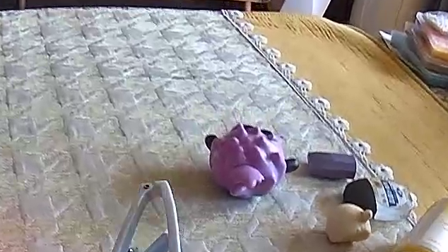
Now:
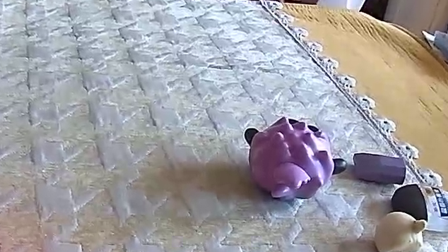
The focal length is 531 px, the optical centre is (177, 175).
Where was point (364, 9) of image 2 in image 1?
[329, 8]
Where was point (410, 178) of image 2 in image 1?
[361, 173]
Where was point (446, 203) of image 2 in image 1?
[394, 194]
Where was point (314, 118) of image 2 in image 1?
[272, 121]
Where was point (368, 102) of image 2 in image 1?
[323, 103]
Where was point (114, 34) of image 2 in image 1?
[84, 51]
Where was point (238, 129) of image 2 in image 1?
[200, 135]
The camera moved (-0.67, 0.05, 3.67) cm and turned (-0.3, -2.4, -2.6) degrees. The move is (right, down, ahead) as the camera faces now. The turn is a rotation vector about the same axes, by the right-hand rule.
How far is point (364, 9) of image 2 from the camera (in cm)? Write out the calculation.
Match in image 1: (329, 8)
Lens distortion: too large to triangulate
Depth ≈ 179.9 cm
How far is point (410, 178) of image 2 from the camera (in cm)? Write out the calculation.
Match in image 1: (361, 173)
Lens distortion: too large to triangulate
Depth ≈ 36.8 cm
